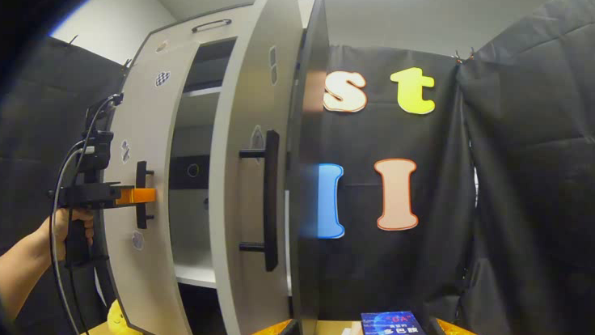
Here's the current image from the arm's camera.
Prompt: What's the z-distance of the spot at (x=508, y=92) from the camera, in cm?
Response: 63

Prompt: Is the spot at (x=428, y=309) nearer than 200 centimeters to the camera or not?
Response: yes

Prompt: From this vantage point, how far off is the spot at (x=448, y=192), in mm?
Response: 933

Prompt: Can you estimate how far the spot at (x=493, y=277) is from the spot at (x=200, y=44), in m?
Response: 1.28

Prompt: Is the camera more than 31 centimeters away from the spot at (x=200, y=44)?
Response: yes

